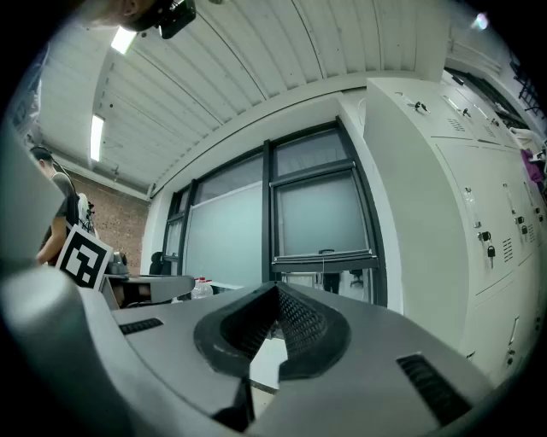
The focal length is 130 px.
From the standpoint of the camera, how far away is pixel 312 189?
1.21 m

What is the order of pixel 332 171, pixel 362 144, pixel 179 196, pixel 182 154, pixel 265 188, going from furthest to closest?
pixel 179 196, pixel 182 154, pixel 265 188, pixel 332 171, pixel 362 144

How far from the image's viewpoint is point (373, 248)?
78.0 centimetres

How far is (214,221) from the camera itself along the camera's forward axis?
1.67m

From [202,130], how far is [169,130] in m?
0.55

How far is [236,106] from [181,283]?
1.98m

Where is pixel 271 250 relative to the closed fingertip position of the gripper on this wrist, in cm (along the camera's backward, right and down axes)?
(-101.6, -2.8, 23.1)

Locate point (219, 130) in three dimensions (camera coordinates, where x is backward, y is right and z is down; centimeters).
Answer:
(-159.9, -82.6, -130.5)

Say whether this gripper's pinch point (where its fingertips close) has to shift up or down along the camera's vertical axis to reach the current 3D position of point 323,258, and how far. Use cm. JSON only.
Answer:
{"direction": "down", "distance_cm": 25.2}

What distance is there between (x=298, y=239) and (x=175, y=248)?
2198 mm

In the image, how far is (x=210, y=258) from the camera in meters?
1.53

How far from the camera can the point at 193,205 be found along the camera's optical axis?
6.773 feet

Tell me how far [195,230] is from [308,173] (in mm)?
1804

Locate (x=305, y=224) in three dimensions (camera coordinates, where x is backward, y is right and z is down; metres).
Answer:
(-1.146, 0.272, 0.058)

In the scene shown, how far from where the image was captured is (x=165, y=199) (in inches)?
91.28

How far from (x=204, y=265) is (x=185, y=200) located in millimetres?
1492

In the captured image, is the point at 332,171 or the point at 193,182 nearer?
the point at 332,171

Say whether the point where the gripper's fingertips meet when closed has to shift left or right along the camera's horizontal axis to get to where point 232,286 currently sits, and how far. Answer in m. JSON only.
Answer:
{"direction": "left", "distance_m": 0.462}

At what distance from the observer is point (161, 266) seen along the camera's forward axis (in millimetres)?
1549

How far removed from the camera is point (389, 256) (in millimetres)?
637

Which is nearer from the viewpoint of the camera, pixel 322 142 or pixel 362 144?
pixel 362 144

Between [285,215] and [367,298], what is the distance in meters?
1.01

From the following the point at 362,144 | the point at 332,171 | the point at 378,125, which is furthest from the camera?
the point at 332,171

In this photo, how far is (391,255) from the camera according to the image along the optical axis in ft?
1.95

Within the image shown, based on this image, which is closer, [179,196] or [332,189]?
[332,189]

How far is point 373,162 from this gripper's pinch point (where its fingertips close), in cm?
95.3

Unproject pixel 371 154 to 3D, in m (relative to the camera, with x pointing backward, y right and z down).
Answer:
(-0.674, 0.621, -0.413)
